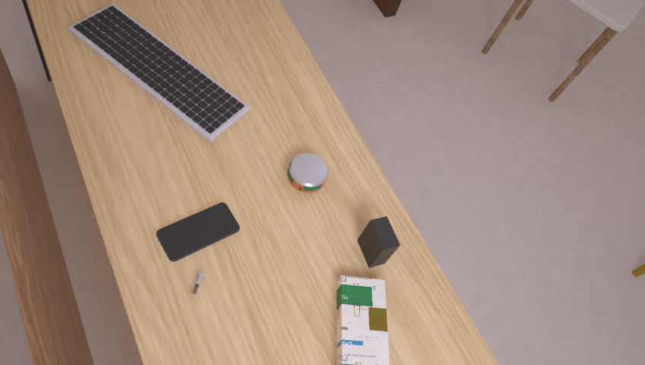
What's the z-distance of the surface at (173, 235) from the camera (mm)? Digits only.
970
Could you check which is nearer to the camera, the phone at (197, 231) or the keyboard at (160, 71)?
phone
What's the distance to the surface at (65, 68) from the camera position (mm)? Digits only.
1120
From this vantage point, how far off is the can at (307, 172) (mm)? Digits only.
1079
Tell me the depth offset from the surface at (148, 87) to the surface at (36, 64). (in mm) Digits only.
719
